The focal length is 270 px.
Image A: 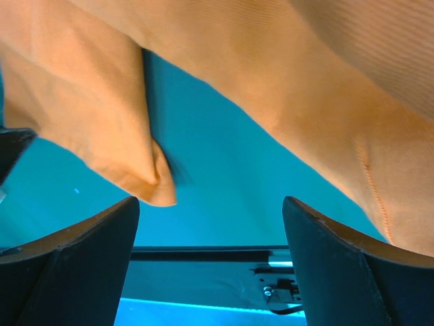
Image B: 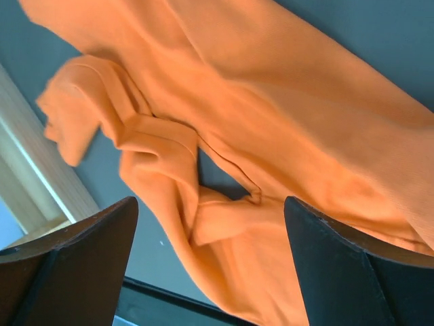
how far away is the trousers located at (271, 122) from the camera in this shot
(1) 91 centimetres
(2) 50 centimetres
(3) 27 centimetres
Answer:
3
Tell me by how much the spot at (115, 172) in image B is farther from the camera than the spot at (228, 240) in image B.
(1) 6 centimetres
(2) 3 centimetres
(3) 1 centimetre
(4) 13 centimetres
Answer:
1
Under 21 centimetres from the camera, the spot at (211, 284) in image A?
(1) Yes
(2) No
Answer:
2
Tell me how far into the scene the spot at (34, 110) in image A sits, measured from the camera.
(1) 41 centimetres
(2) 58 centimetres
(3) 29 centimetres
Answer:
3
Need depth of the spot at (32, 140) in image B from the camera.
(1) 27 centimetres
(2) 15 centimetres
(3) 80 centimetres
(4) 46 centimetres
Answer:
4
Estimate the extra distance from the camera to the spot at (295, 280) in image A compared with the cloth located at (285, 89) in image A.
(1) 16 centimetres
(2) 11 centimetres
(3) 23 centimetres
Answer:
1
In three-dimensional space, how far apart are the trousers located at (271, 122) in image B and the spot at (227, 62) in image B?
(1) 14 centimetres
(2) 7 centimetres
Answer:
2
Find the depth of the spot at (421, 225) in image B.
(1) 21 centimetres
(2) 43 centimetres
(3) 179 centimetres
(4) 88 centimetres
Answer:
1
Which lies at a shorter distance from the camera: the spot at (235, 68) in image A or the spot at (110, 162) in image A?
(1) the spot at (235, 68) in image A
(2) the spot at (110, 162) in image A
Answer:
1
